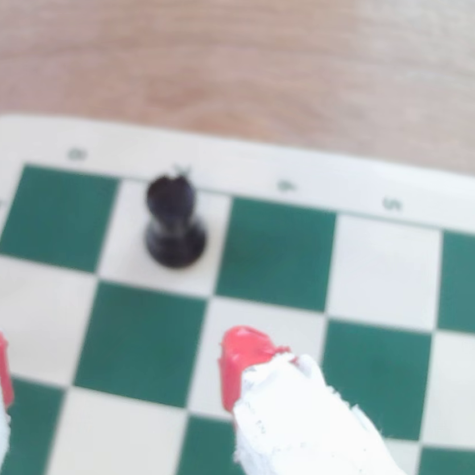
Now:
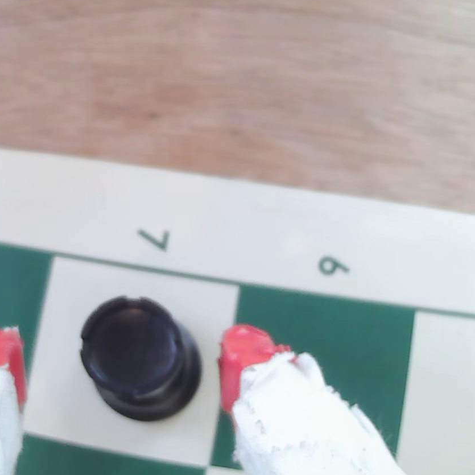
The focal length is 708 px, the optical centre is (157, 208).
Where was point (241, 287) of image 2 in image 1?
[232, 197]
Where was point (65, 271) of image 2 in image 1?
[129, 188]
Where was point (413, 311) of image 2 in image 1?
[336, 214]
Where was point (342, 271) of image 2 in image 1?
[292, 190]
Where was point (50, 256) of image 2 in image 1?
[120, 180]
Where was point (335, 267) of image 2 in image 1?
[287, 187]
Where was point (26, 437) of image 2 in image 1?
[102, 281]
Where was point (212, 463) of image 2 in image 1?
[213, 293]
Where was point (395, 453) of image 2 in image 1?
[327, 294]
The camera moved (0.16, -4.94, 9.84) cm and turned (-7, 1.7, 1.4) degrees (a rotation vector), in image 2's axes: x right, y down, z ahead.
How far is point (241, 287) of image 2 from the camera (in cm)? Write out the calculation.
Match in image 1: (232, 197)
Lens distortion: small
Corrected for the turn = (232, 197) rotated by (7, -1.7, -1.4) degrees = (210, 108)
Disparity in y = 108 − 287 = -179 px
Pixels from centre = 108 − 208 = -100 px
Depth = (focal length × move down − pixels from centre × move ahead) ÷ disparity = (708 × (-4.94) − (-100) × 9.84) ÷ (-179) = (-3497.52 − (-984)) ÷ (-179) = -2513.52 ÷ (-179) = 14.0 cm
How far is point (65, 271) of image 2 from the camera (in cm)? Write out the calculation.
Match in image 1: (129, 188)
Lens distortion: small
Corrected for the turn = (129, 188) rotated by (7, -1.7, -1.4) degrees = (106, 102)
Disparity in y = 102 − 271 = -169 px
Pixels from centre = 102 − 208 = -106 px
Depth = (focal length × move down − pixels from centre × move ahead) ÷ disparity = (708 × (-4.94) − (-106) × 9.84) ÷ (-169) = (-3497.52 − (-1043.04)) ÷ (-169) = -2454.48 ÷ (-169) = 14.5 cm
